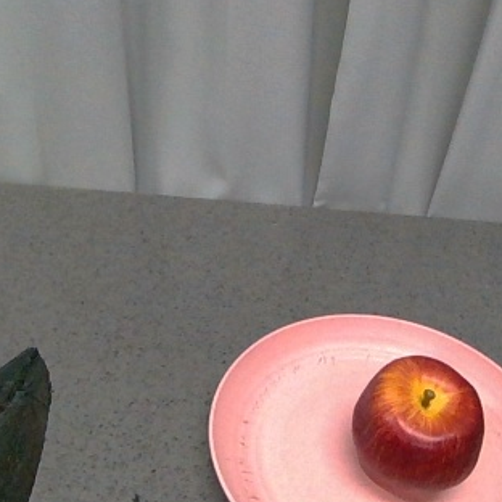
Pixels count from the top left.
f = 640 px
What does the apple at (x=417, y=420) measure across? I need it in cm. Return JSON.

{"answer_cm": 7.6}

